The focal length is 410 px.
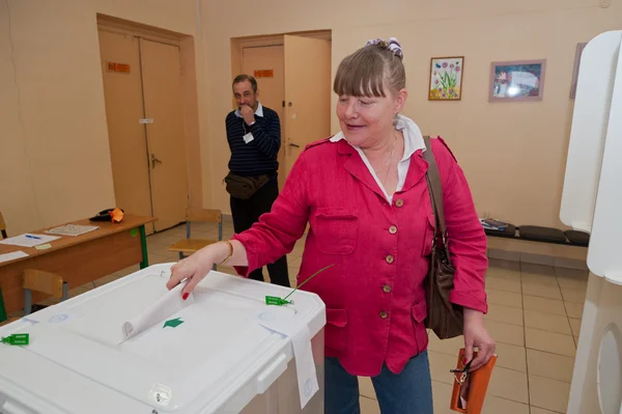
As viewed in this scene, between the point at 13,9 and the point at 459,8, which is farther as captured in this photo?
the point at 459,8

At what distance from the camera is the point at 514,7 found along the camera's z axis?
3.68 meters

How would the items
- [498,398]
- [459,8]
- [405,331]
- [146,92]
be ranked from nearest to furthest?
1. [405,331]
2. [498,398]
3. [459,8]
4. [146,92]

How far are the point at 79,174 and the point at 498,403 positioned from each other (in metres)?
3.82

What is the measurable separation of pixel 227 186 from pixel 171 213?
250cm

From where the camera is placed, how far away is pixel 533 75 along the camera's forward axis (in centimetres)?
372

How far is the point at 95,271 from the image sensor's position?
260 centimetres

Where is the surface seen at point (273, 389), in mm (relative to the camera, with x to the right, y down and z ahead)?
(-70, 338, 757)

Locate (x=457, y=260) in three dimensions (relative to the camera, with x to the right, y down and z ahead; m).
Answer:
(0.40, 0.15, 1.13)

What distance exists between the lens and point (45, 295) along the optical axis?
233 cm

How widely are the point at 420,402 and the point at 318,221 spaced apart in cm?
57

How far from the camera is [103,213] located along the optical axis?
2916 mm

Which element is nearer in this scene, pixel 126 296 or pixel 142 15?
pixel 126 296

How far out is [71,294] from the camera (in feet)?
10.7

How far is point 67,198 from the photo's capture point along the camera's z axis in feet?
12.4

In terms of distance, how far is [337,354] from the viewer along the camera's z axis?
115cm

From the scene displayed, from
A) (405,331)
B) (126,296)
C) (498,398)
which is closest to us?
(126,296)

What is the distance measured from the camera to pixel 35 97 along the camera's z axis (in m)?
3.41

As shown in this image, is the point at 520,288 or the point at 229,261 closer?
the point at 229,261

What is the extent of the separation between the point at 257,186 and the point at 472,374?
213cm

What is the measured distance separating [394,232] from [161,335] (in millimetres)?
587

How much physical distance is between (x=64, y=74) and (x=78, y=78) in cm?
13

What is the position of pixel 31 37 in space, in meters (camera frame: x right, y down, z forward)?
(-2.27, -1.37, 3.33)
